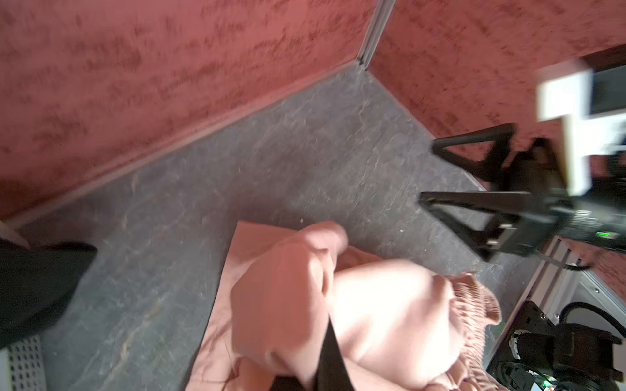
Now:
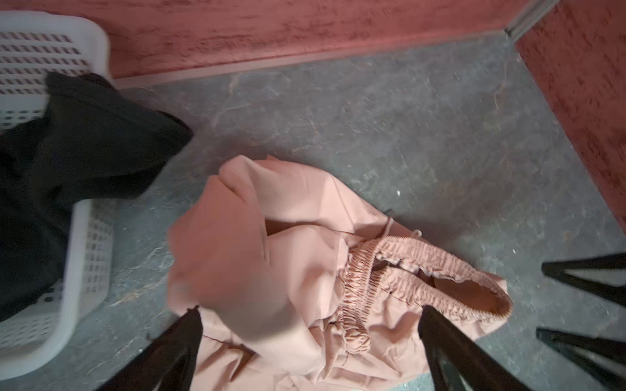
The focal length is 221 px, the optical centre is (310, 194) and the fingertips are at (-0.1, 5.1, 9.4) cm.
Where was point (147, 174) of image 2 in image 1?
[62, 300]
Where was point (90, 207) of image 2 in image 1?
[8, 354]
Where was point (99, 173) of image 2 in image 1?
[8, 324]
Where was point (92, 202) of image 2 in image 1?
[9, 349]
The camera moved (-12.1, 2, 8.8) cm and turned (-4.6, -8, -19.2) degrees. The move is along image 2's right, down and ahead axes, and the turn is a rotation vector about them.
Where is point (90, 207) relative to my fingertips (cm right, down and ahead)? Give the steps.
Same point in image 1: (8, 354)
Lens distortion: small, but non-square pixels can throw off triangulation
Depth by eye: about 21.5 cm
Right of the camera = (x - centre x) * depth / focal length = (90 - 310) * 21.5 / 221 = -21.4 cm
Down from the camera = (y - centre y) * depth / focal length = (207 - 194) * 21.5 / 221 = 1.3 cm
Offset = (right, down, depth) - fingertips = (-21.4, 1.3, 21.5) - (-0.1, 5.1, 9.4) = (-21.3, -3.8, 12.1) cm
Is that point where the fingertips would close? no
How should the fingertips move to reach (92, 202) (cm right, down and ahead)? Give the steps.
Same point in image 1: (9, 349)
Lens distortion: small, but non-square pixels can throw off triangulation
Depth by eye: about 21.7 cm
Right of the camera: about -21.6 cm
Down from the camera: about 0.8 cm
Offset = (right, down, depth) - fingertips = (-21.6, 0.8, 21.7) - (-0.1, 5.1, 9.4) = (-21.5, -4.3, 12.3) cm
Is that point where the fingertips would close? no
